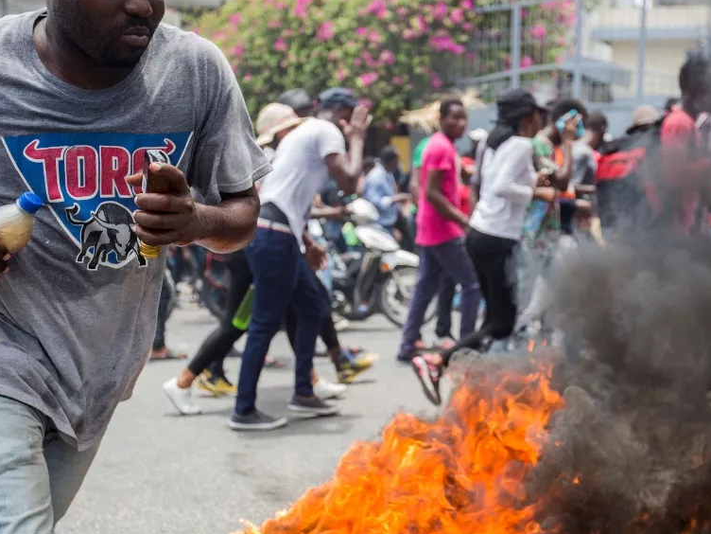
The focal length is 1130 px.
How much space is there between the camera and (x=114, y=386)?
267 cm

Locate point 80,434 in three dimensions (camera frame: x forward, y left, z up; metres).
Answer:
(2.65, 0.63, -0.39)

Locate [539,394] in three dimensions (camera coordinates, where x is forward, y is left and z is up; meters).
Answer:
(3.81, -0.63, -0.44)

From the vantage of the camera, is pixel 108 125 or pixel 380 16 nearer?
pixel 108 125

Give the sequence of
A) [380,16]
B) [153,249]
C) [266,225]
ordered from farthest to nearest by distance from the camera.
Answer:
[380,16] → [266,225] → [153,249]

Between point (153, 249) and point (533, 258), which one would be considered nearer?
point (153, 249)

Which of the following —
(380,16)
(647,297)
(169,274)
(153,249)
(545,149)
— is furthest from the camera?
(380,16)

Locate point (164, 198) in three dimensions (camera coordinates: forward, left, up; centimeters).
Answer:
(234, 39, 14)

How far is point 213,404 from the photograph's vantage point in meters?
7.85

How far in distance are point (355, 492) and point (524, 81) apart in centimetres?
911

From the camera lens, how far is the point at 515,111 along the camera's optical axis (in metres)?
7.74

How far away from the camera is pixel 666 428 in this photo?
3.58 m

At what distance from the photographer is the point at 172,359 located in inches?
391

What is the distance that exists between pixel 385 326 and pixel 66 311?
32.3 ft

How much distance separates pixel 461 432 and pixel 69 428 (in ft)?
4.93

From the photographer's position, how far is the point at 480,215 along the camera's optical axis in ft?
25.0

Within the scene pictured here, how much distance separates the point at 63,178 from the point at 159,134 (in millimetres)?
244

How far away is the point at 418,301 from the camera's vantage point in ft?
29.5

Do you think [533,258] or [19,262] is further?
[533,258]

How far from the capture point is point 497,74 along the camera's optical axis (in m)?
15.0

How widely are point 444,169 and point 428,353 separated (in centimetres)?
173

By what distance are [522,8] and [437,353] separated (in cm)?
504

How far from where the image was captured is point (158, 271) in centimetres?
276
